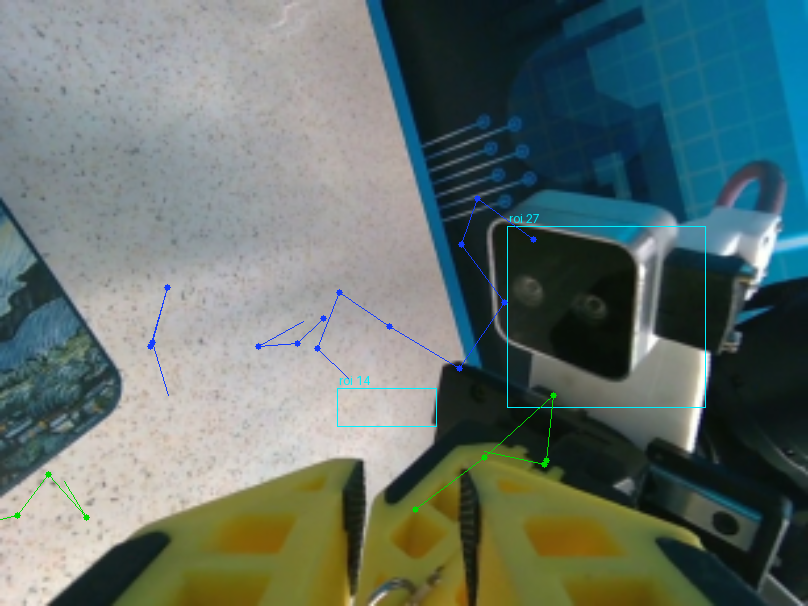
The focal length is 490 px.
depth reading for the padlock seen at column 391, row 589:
4 inches
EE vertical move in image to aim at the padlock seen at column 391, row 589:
down
